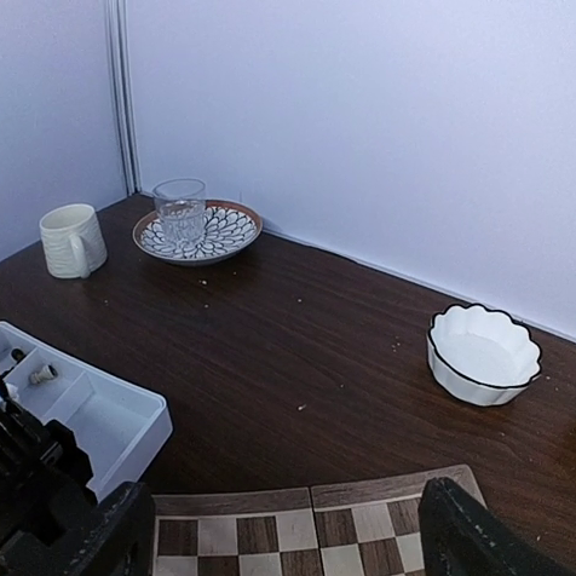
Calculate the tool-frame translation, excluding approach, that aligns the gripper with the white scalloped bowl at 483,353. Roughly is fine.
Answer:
Right 243 mm / down 168 mm.
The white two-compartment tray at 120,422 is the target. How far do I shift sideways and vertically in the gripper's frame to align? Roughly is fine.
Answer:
Left 160 mm / down 183 mm.
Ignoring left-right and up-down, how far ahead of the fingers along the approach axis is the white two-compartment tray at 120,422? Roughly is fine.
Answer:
About 221 mm.
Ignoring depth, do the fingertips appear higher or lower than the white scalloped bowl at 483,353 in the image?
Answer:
Lower.
